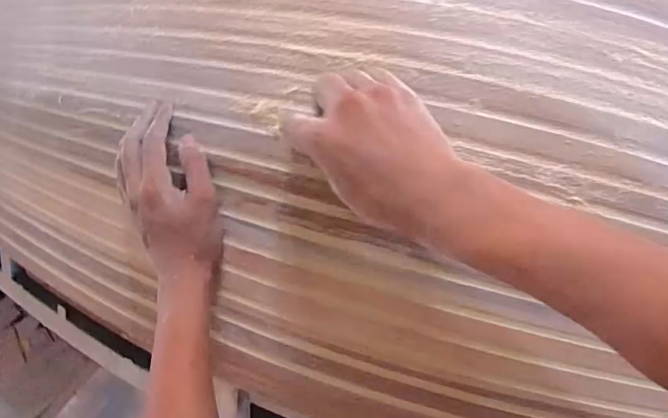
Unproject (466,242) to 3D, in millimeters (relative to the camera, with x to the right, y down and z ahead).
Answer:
(70, 18, 248)

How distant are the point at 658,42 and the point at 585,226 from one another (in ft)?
0.506

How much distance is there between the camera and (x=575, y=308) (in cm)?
21.9

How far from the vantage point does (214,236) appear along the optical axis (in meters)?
0.389

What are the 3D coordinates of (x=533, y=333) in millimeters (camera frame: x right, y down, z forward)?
(140, 90, 314)

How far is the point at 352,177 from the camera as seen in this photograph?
0.906 ft

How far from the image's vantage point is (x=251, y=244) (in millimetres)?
399

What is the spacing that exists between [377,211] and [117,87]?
323 mm

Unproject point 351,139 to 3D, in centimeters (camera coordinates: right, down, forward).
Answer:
(0.9, -3.9, 26.9)

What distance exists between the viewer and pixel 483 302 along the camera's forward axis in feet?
1.077

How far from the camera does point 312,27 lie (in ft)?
1.145

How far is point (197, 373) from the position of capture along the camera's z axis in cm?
34.3

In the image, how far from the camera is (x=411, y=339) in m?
0.352

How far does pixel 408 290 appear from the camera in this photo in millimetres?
350
